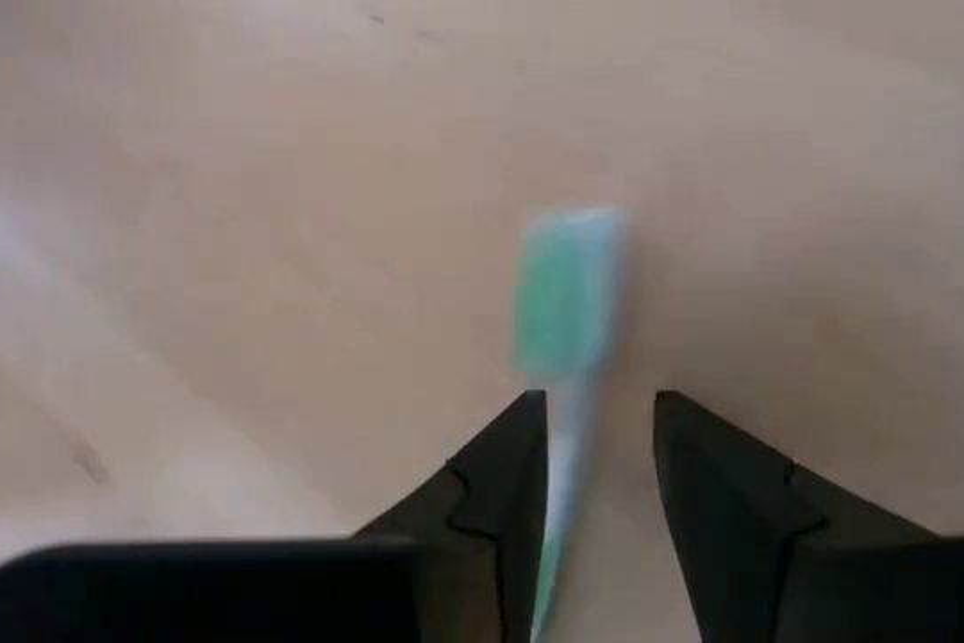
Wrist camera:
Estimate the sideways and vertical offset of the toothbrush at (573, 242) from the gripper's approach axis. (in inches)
Go 0.2in left and 1.2in up.
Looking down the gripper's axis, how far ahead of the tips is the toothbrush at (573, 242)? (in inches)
Looks like 0.6in.
